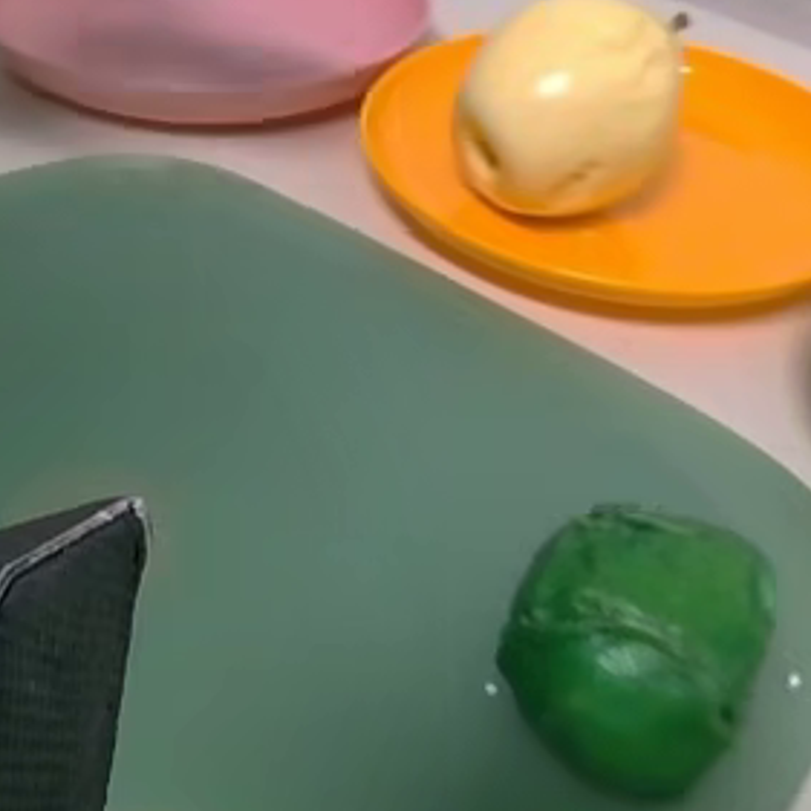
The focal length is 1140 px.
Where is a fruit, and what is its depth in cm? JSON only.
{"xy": [567, 114], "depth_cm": 36.5}
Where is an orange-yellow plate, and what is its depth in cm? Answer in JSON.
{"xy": [772, 200], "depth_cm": 42.0}
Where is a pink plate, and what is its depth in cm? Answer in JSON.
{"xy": [284, 44], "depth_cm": 48.0}
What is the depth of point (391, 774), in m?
0.233
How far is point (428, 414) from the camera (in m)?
0.318
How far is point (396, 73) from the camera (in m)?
0.445
